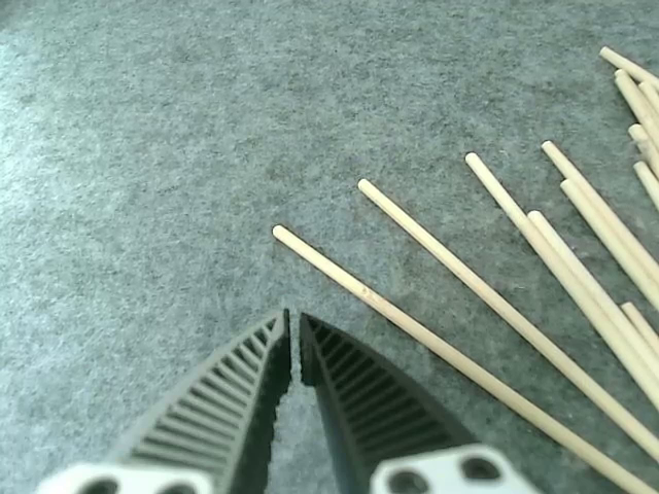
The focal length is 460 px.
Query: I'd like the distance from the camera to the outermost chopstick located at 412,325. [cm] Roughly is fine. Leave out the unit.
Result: 18
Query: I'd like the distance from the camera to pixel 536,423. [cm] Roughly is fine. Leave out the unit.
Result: 16
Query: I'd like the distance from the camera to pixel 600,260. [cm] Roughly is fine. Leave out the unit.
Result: 19
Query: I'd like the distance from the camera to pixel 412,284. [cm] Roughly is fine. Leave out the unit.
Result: 19
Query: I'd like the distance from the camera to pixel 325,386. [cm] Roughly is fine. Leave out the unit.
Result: 10
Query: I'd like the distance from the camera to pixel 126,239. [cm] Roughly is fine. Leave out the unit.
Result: 22
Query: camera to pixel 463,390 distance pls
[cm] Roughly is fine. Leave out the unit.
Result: 17
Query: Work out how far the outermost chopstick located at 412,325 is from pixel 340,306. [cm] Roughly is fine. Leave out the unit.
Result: 3
